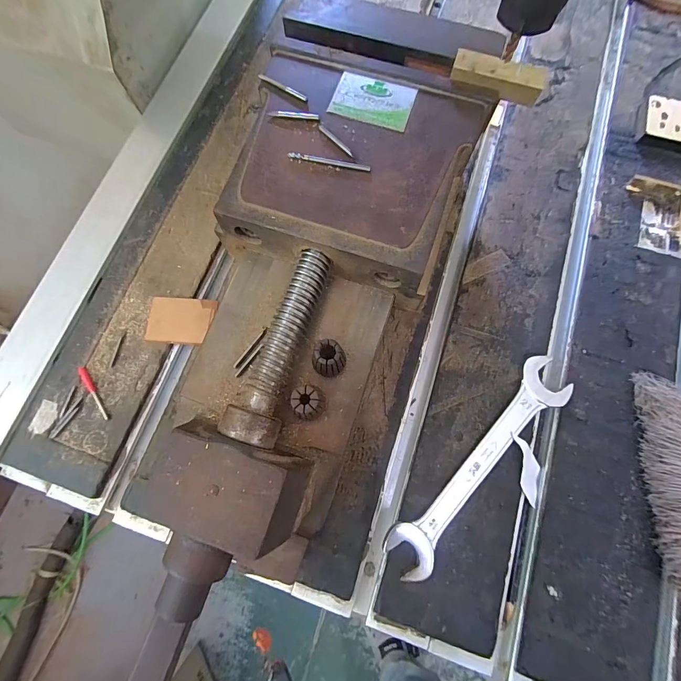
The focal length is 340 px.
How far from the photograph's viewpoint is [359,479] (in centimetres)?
25.5

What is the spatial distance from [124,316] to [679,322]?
468 millimetres

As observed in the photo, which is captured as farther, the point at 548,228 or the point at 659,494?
the point at 548,228

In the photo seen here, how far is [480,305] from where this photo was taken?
0.950 ft

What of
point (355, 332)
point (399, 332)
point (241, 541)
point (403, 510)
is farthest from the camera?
point (399, 332)

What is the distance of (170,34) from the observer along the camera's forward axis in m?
0.372

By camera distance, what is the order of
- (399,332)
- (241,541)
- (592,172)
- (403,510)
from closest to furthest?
(241,541) < (403,510) < (399,332) < (592,172)

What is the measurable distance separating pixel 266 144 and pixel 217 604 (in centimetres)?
108.4

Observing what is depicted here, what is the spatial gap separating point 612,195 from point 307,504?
1.248 ft

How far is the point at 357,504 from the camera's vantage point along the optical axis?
9.83 inches

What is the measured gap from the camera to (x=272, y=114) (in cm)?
21.2

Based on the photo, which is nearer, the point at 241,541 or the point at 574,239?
the point at 241,541

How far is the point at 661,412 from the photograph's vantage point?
249mm

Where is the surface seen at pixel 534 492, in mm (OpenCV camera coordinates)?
(149, 117, 260)

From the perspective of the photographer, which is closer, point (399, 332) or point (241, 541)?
point (241, 541)

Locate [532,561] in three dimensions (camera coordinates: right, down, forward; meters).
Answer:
(0.138, 0.159, 0.244)

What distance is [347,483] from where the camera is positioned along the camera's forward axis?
0.836 ft

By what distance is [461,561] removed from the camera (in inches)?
9.52

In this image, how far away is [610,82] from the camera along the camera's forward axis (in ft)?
1.168

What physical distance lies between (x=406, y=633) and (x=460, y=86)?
1.187 feet

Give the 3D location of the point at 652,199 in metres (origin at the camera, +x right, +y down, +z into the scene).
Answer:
(0.294, -0.133, 0.320)

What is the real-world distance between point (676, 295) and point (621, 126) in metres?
0.179
